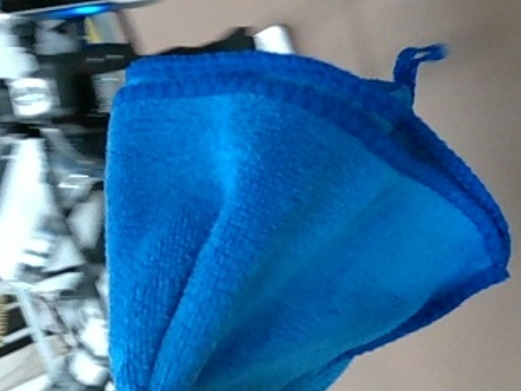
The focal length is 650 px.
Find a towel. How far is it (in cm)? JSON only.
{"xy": [296, 226], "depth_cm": 15.6}
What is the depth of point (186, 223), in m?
0.158
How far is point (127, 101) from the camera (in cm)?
15.8
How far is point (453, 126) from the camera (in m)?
0.588
